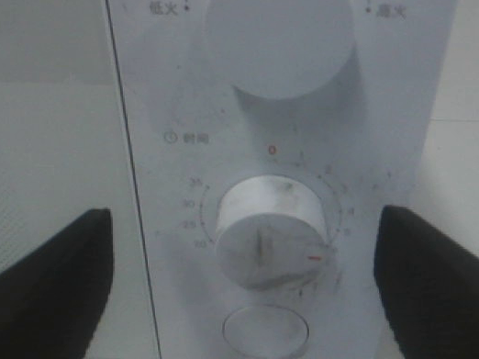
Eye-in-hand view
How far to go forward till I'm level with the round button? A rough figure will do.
About 5 centimetres.
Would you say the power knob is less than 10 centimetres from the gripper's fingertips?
Yes.
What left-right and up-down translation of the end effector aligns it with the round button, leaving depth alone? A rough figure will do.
Shift it 1 centimetre right and 8 centimetres down.
